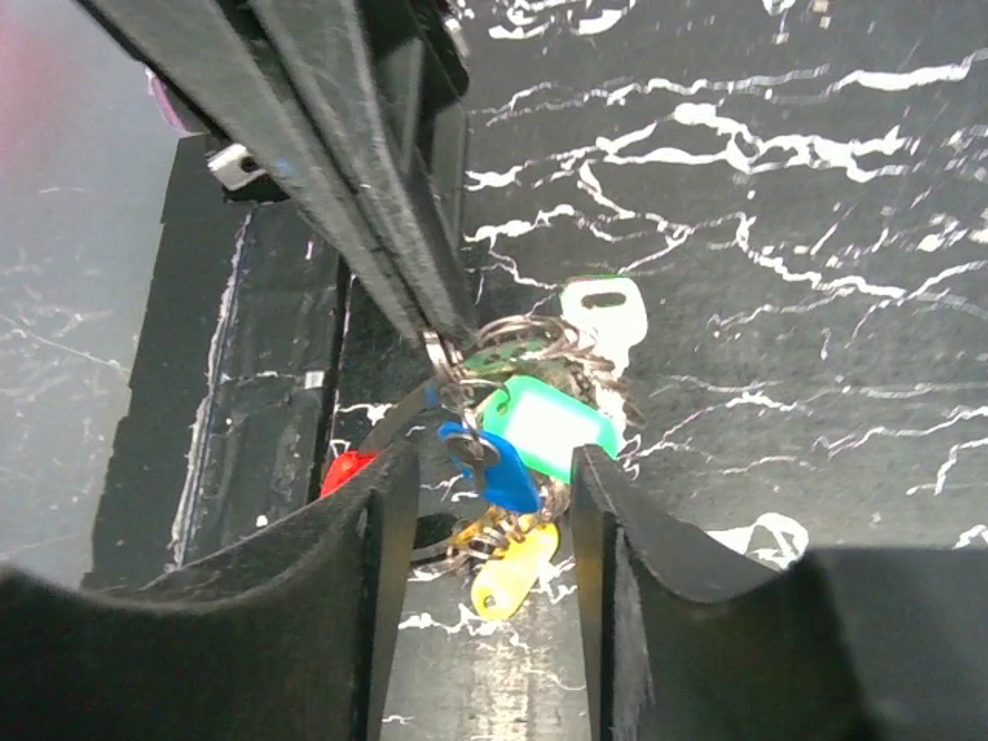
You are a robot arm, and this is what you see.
Input: Assuming the yellow tag seen at column 508, row 575 and the blue-tagged key seen at column 485, row 456 were identical in real size, which would cover more pixels, the blue-tagged key seen at column 485, row 456 or the yellow tag seen at column 508, row 575?
Output: the blue-tagged key
Input: Would a line sliding down from the top of the photo reach the green-tagged key seen at column 541, row 417 before the yellow tag seen at column 508, row 575?
Output: yes
Input: In a depth visualization where nearer surfaces are drawn brighter, which would appear brighter, the green-tagged key seen at column 541, row 417 or the yellow tag seen at column 508, row 575?
Output: the green-tagged key
